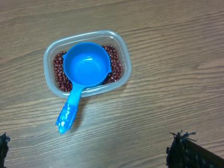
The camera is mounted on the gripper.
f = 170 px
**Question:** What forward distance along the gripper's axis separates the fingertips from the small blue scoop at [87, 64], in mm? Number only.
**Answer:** 273

